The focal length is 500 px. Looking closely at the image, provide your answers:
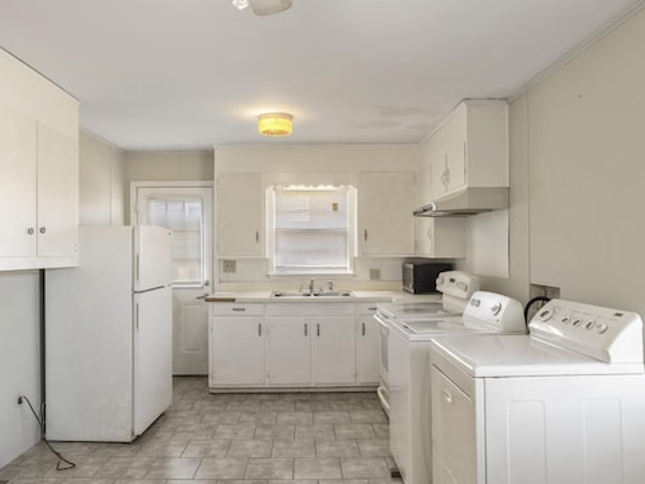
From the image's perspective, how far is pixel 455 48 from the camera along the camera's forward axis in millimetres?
2629

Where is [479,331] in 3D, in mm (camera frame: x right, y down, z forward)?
(896, 513, 2853)

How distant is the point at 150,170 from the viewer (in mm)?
5330

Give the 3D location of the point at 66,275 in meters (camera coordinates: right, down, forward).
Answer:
(-1.82, 0.24, 3.49)

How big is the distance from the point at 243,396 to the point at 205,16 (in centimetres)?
345

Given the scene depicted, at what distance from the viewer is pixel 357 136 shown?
468 cm

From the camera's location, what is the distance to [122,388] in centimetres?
349

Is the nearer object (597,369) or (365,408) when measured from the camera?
(597,369)

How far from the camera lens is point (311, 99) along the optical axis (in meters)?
3.49

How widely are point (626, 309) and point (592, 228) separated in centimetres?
46

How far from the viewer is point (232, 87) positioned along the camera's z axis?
320 centimetres

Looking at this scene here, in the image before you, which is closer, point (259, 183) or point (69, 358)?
point (69, 358)

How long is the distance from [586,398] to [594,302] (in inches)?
30.7

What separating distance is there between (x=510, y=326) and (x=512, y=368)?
1.00 m

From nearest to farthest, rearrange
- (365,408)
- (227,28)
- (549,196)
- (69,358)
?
(227,28), (549,196), (69,358), (365,408)

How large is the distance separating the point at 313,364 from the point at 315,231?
1.40m

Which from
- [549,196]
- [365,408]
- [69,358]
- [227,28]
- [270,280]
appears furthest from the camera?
[270,280]

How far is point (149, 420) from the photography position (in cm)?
371

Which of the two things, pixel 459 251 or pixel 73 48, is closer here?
pixel 73 48

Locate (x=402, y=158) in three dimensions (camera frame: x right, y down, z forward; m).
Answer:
(0.81, -0.84, 5.03)

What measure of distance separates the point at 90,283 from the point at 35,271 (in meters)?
0.40

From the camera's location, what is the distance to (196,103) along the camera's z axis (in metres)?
3.56

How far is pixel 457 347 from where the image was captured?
2.25m
